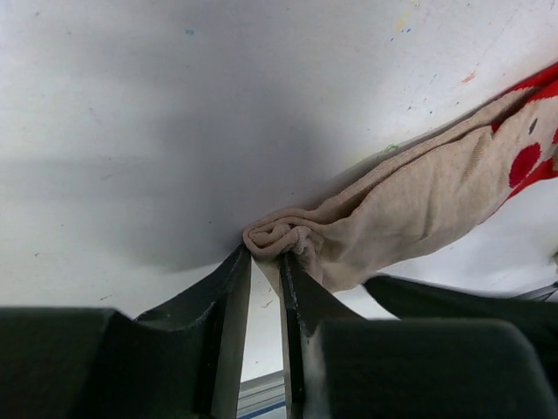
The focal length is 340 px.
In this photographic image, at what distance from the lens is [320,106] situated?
113 mm

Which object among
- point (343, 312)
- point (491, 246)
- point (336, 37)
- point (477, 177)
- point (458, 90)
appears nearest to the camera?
point (343, 312)

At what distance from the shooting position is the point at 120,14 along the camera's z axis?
7.4 centimetres

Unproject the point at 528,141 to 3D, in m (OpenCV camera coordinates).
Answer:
(0.117, -0.032, 0.157)

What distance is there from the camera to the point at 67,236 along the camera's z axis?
108 millimetres

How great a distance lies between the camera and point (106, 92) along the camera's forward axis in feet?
0.275

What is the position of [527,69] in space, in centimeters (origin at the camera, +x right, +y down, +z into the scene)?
(10.6, -6.0, 14.3)

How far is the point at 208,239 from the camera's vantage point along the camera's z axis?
136 millimetres

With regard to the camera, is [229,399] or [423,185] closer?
[229,399]

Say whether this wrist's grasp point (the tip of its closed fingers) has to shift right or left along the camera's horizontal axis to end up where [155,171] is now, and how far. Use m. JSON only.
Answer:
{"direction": "left", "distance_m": 0.032}

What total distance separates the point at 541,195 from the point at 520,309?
162 mm

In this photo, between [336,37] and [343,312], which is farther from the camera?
[336,37]

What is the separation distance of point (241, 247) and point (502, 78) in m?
0.129

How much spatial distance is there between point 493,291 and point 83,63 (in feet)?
1.501

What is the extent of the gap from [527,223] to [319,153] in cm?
24.7

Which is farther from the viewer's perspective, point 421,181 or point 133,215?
point 421,181

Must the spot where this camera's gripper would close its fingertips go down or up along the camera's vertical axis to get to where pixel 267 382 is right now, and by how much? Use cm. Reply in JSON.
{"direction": "down", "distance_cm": 12.7}

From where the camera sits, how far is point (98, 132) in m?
0.090

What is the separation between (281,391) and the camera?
1.050 ft

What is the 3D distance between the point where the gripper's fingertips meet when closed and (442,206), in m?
0.086

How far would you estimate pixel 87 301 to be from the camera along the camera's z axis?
133 millimetres

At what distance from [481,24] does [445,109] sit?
0.033 m

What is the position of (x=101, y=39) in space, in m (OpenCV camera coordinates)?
(-0.040, -0.039, 0.076)

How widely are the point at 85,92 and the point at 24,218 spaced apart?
44 millimetres

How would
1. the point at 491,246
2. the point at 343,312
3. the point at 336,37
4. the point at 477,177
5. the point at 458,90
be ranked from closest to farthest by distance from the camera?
the point at 343,312 → the point at 336,37 → the point at 458,90 → the point at 477,177 → the point at 491,246

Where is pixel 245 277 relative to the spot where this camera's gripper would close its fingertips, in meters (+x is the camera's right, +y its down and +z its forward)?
(-0.006, 0.006, -0.026)

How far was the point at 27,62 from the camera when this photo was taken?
0.073 metres
